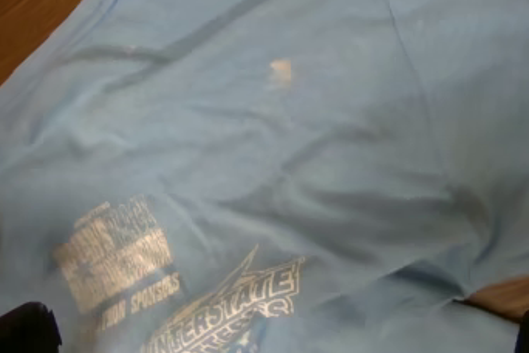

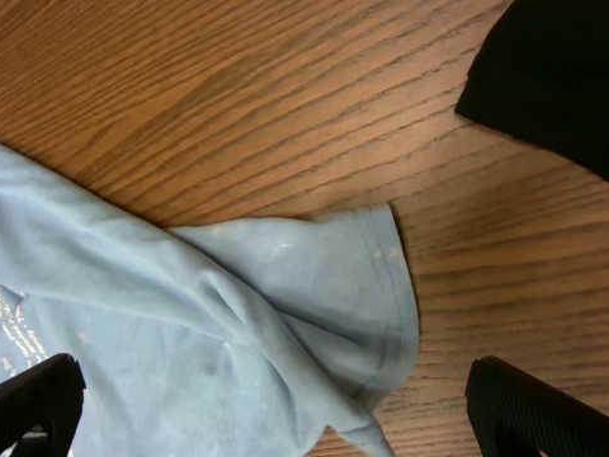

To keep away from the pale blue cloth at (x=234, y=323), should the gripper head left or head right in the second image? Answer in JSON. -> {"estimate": "right"}
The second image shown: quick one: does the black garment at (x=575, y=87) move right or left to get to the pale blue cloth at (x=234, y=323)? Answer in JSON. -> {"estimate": "left"}
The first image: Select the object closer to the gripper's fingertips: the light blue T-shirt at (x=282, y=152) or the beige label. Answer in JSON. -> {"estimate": "light blue T-shirt"}
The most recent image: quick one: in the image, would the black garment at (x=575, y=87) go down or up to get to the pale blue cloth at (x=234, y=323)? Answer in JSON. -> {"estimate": "down"}
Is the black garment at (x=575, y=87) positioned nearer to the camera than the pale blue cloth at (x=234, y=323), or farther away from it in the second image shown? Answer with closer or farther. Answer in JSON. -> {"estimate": "closer"}
